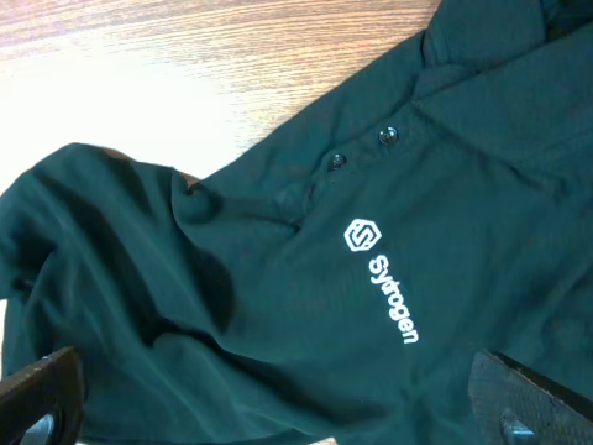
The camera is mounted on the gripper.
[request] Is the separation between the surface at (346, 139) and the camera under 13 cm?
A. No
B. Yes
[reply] A
